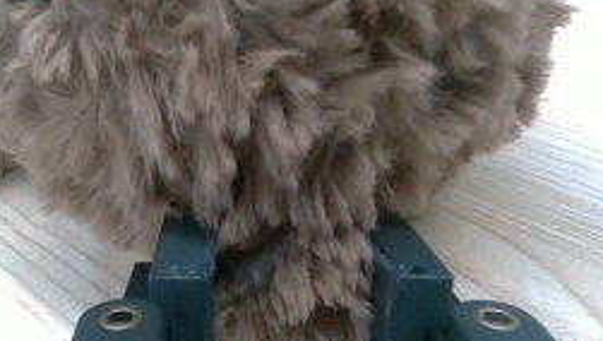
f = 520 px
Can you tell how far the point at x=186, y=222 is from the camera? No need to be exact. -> ~8cm.
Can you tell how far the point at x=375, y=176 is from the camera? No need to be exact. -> ~8cm.
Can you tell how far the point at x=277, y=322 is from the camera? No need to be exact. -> ~8cm.
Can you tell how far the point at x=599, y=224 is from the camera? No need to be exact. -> ~13cm.
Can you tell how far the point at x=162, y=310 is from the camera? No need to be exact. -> ~7cm.
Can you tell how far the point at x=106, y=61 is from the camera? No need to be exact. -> ~7cm.
